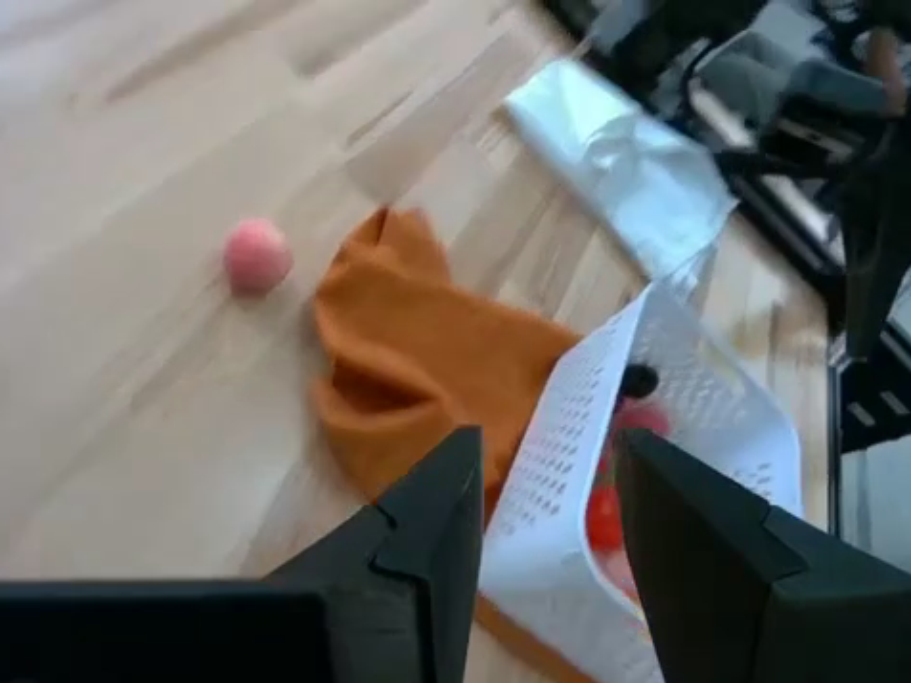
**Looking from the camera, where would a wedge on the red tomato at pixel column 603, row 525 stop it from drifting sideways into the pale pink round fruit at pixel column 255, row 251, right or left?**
left

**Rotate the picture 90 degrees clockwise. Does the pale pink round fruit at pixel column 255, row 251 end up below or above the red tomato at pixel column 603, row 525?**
above

